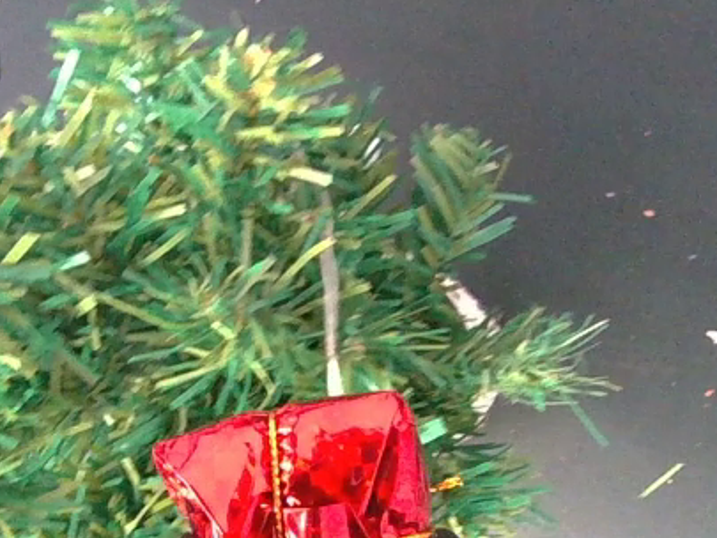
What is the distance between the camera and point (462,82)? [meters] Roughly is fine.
It's about 0.39 m away.
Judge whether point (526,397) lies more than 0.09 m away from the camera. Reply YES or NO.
YES
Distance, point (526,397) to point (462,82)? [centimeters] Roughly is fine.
It's about 24 cm.
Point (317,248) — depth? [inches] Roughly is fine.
The camera is 6 in from point (317,248).
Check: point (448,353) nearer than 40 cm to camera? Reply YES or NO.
YES
